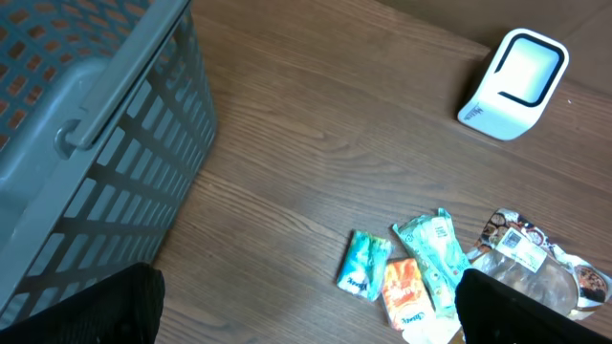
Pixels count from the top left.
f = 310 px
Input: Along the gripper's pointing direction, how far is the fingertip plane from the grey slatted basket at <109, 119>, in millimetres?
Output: about 87 mm
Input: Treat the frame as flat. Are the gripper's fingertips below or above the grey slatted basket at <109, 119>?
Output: below
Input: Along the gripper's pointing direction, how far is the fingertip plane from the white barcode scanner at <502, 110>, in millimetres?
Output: about 336 mm
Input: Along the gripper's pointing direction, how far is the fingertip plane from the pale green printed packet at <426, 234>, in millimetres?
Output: about 256 mm
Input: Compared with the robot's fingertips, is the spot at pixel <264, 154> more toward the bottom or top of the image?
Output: top
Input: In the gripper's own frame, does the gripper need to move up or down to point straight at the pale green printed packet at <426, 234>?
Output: down
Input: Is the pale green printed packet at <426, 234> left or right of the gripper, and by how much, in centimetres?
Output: right by 15.5 cm
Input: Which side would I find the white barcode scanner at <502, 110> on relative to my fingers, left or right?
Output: right
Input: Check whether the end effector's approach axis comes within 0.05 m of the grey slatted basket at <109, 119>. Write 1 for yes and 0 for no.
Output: 0
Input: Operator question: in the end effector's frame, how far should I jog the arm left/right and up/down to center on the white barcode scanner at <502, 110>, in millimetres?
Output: right by 261 mm and down by 33 mm
